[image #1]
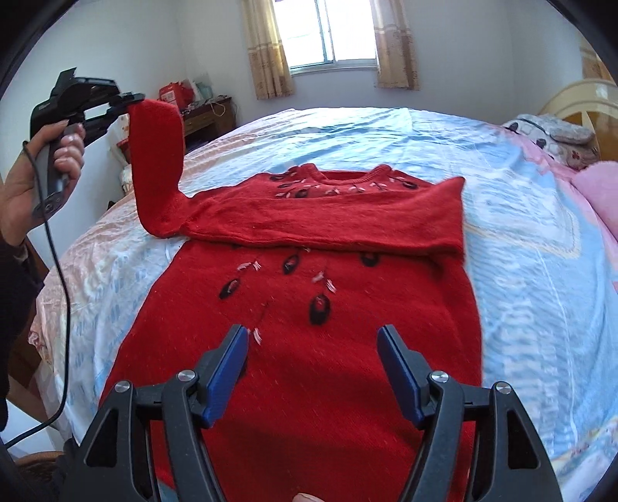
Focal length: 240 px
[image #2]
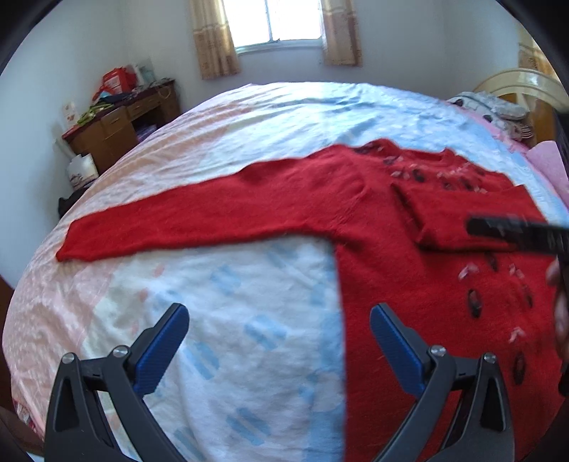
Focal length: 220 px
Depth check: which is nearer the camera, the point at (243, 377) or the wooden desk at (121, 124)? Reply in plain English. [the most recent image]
Measured from the camera, the closer of the point at (243, 377) and the wooden desk at (121, 124) is the point at (243, 377).
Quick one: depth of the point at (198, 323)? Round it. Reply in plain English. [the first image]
In camera coordinates, the point at (198, 323) has a depth of 21 cm.
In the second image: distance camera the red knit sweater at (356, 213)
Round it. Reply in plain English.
The camera's distance to the red knit sweater at (356, 213) comes out to 19 cm.
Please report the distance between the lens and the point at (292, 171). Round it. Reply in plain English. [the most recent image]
Relative to the camera, the point at (292, 171) sits at a depth of 26 cm.
